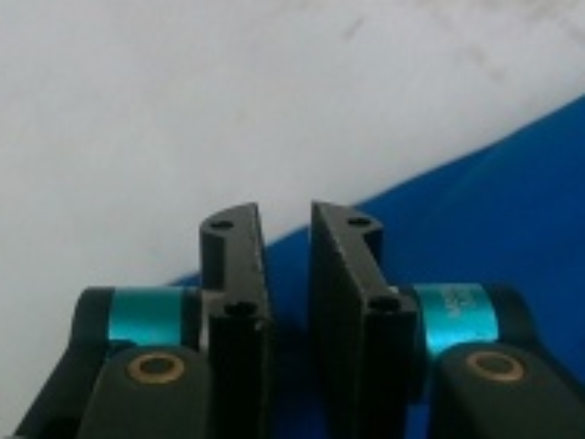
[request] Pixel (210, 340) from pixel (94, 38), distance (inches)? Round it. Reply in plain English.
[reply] That's roughly 5 inches.
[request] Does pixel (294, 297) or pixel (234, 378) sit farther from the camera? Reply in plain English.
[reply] Pixel (294, 297) is deeper.
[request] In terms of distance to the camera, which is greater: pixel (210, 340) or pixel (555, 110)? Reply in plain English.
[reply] I think pixel (555, 110).
